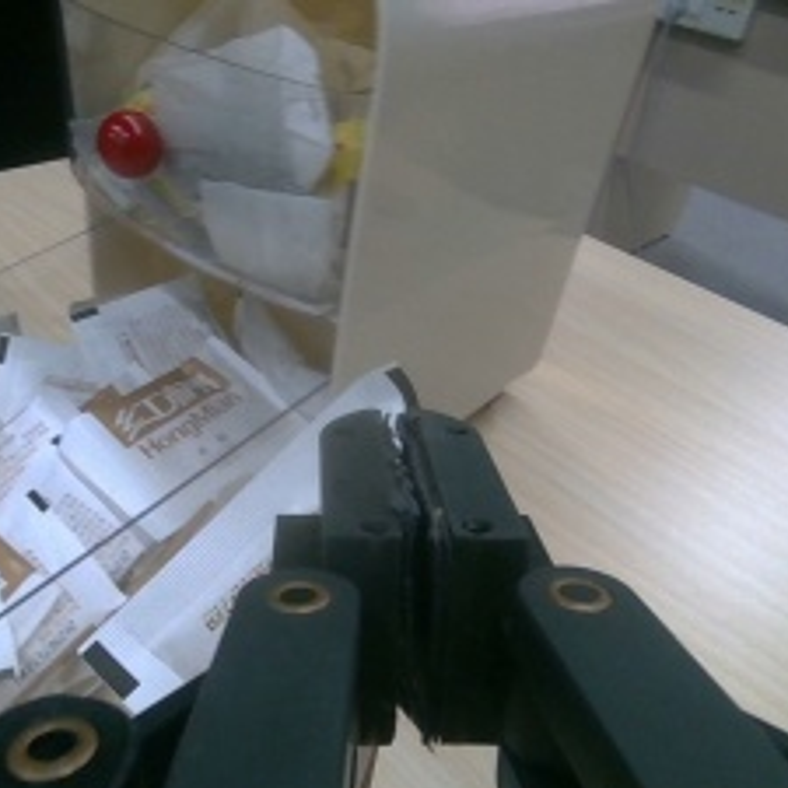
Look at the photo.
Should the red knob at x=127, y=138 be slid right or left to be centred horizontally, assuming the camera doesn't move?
right
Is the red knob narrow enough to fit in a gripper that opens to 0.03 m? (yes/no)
yes
